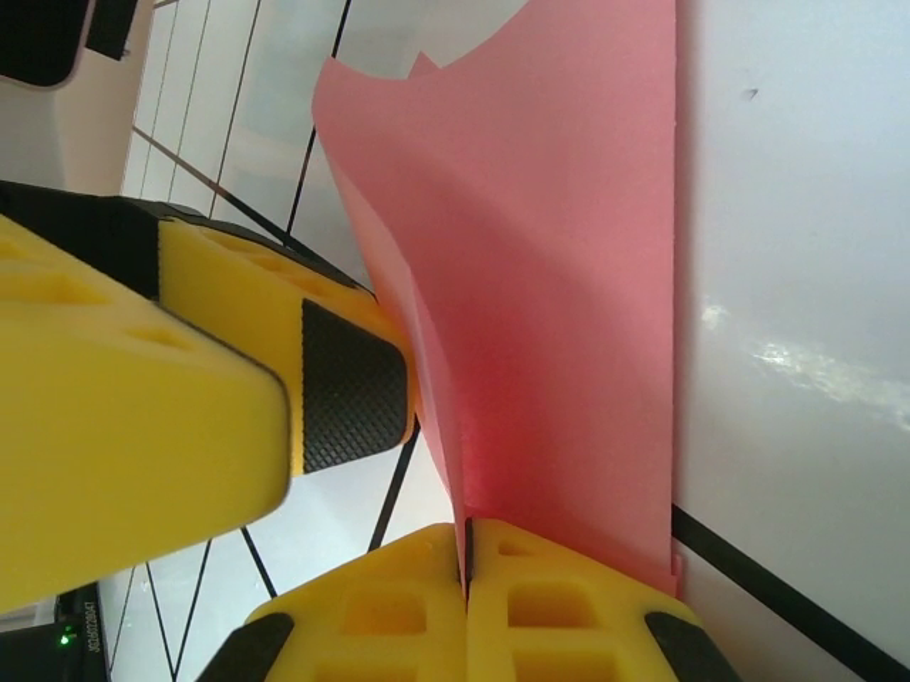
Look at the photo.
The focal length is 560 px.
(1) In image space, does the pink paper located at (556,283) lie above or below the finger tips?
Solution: above
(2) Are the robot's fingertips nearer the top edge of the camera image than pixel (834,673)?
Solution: yes
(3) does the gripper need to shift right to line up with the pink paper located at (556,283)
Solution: yes
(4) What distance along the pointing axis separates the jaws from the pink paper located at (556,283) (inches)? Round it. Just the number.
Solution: 1
